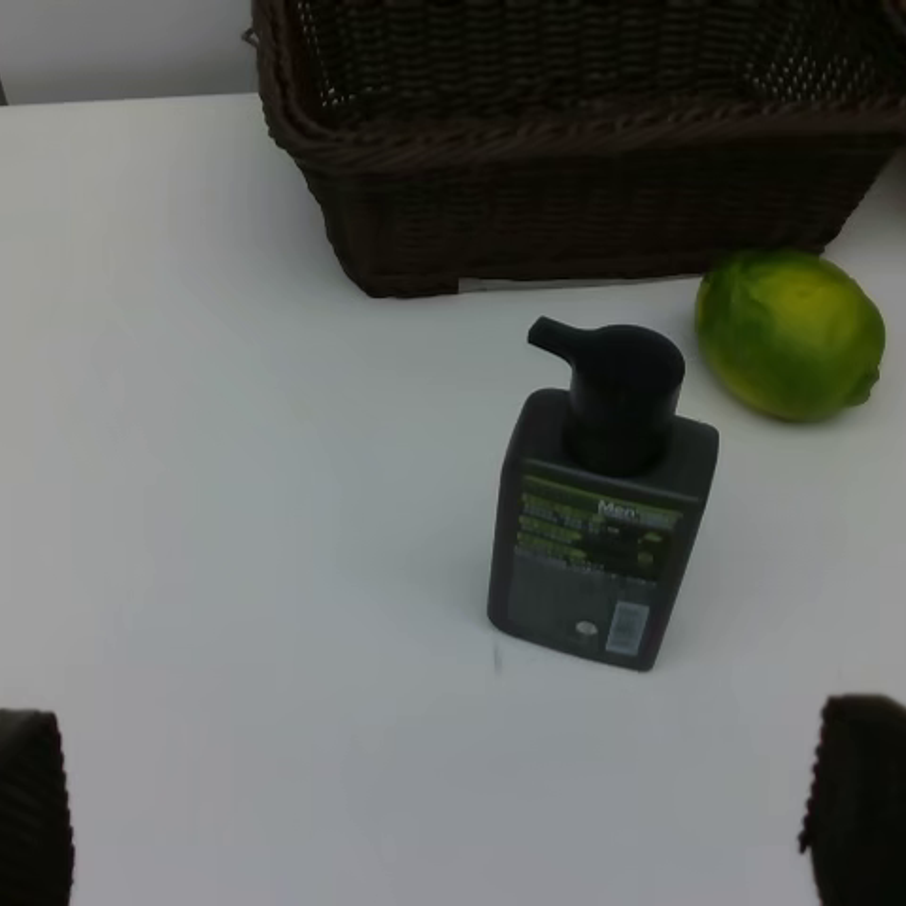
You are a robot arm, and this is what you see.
Seen from the camera, the offset of the green citrus at (793, 335) from the dark bottle at (608, 476) is 9.3 cm to the right, 5.5 cm up and 11.3 cm forward.
The green citrus, when compared with the dark basket at (503, 140) in the photo, sits on the right.
In this shot, the vertical image direction of the green citrus with respect to the dark basket at (503, 140) is down.
